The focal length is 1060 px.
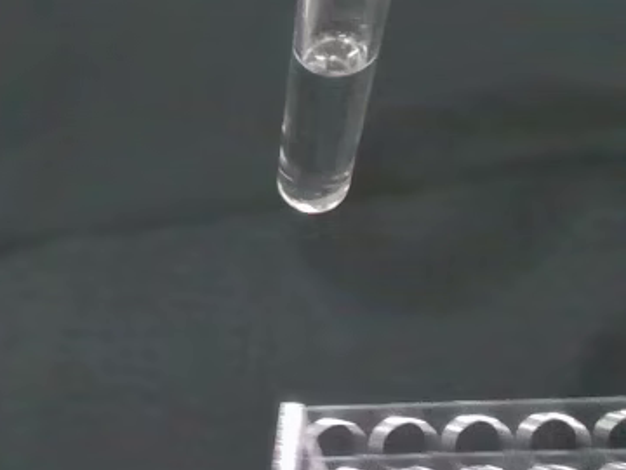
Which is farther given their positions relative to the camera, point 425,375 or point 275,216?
point 275,216

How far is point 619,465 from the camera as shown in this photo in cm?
37.0

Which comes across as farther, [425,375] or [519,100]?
[519,100]

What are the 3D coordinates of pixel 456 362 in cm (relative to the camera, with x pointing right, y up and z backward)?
(6.0, -5.4, -45.0)

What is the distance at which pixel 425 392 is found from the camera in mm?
445

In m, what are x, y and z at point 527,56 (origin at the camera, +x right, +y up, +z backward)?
(0.114, 0.095, -0.566)

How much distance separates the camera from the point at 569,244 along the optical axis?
18.89 inches

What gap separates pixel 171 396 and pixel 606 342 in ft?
0.61

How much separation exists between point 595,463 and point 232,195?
239 mm

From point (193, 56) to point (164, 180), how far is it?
3.95 inches

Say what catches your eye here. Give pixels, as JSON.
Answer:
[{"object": "clear test tube", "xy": [332, 63]}]

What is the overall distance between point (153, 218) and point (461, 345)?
176mm

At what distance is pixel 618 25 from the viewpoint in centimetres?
56.7

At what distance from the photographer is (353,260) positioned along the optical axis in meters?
0.50

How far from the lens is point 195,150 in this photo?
22.36 inches

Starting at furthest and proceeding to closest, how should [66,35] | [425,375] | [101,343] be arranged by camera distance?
1. [66,35]
2. [101,343]
3. [425,375]

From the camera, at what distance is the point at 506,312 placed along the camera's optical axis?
1.518ft

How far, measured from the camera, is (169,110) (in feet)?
1.95
